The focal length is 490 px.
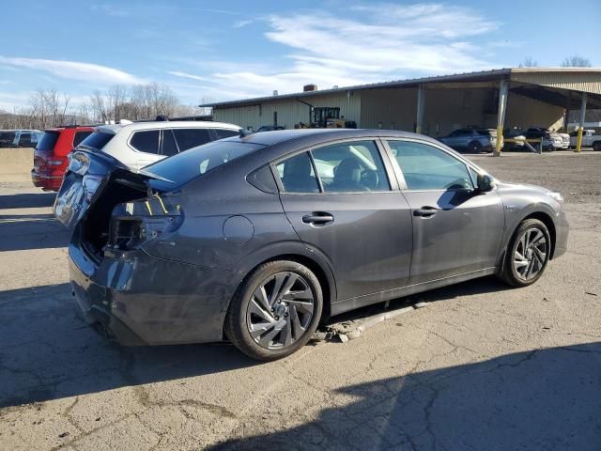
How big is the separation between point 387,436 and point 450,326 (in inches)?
66.8

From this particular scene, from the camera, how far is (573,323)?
168 inches

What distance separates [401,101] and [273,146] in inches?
1438

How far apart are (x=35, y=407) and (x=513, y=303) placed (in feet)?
13.3

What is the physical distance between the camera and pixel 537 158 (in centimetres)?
2808

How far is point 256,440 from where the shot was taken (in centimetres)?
274

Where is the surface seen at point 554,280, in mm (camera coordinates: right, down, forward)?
(2798, 605, 5449)

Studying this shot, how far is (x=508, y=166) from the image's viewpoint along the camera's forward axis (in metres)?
22.1

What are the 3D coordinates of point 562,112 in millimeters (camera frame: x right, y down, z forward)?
(25099, -10821, 47312)

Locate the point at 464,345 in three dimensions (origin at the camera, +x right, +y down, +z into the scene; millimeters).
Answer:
(1281, 936, 3869)

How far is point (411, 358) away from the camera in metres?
3.66

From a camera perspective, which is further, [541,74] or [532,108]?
[532,108]

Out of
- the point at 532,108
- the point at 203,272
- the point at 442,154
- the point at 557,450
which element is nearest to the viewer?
the point at 557,450

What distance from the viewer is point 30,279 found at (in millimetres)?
5566

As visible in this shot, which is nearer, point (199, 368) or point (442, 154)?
point (199, 368)

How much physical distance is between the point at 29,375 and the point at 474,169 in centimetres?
411

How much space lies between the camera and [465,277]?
15.3ft

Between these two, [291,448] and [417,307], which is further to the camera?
[417,307]

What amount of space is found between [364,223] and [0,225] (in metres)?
7.86

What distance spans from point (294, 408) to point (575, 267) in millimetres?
4462

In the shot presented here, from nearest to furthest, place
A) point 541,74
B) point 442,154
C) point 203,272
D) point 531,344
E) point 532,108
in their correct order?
1. point 203,272
2. point 531,344
3. point 442,154
4. point 541,74
5. point 532,108

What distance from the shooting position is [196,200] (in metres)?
3.29

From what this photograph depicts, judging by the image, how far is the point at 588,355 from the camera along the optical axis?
12.0 ft
